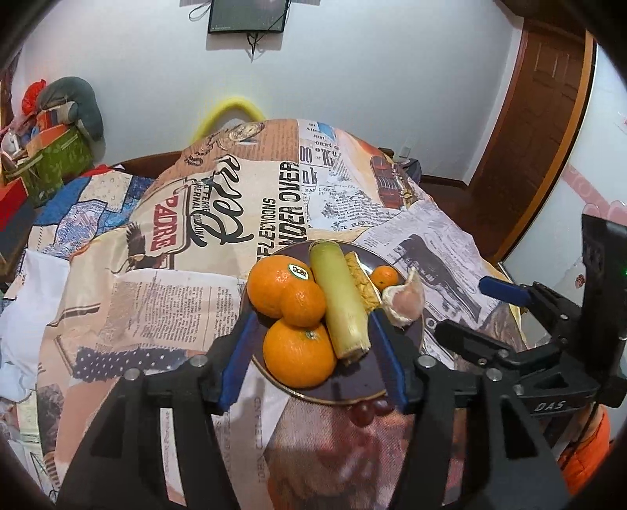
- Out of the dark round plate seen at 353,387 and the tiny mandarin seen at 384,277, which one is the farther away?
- The tiny mandarin
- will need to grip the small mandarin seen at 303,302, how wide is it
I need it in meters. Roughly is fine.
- Around 0.03 m
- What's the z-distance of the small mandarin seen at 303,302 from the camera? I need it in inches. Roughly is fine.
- Around 7 in
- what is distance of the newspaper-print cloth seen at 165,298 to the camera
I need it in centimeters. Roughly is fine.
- Around 21 cm
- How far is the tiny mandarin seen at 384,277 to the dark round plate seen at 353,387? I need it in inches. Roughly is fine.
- Around 5 in
